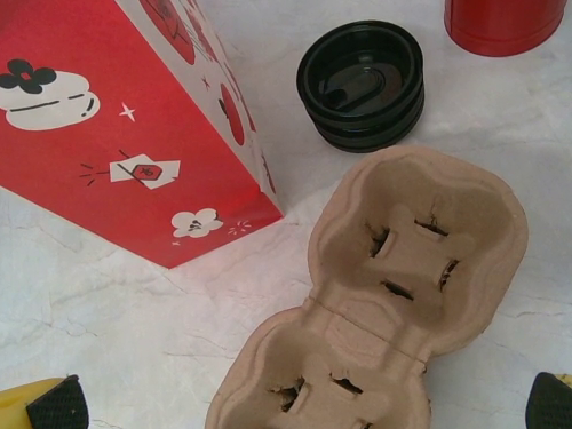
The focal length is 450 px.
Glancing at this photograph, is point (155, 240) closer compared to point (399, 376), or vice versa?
point (399, 376)

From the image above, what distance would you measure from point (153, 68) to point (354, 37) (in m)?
0.192

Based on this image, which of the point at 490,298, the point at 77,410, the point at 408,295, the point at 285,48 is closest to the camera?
the point at 77,410

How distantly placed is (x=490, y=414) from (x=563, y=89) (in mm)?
242

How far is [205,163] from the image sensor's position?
266 mm

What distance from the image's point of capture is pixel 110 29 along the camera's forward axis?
0.569 ft

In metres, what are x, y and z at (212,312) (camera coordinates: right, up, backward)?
(-0.058, -0.078, -0.353)

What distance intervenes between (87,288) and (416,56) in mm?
329

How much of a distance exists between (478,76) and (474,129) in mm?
49

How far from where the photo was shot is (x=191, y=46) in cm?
24.4

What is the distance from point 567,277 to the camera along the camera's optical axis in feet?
0.941

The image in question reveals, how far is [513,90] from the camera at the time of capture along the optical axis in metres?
0.344

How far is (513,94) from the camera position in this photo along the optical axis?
13.52 inches

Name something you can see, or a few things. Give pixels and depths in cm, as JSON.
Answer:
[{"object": "brown pulp cup carrier", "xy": [379, 320], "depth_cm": 22.8}, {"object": "red paper bag", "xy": [76, 92], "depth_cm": 19.5}]

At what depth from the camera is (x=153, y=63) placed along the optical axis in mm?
194

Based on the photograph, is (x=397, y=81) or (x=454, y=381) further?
(x=397, y=81)

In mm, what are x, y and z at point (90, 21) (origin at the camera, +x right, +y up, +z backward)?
(-71, 71, -168)

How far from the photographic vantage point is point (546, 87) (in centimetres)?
33.7
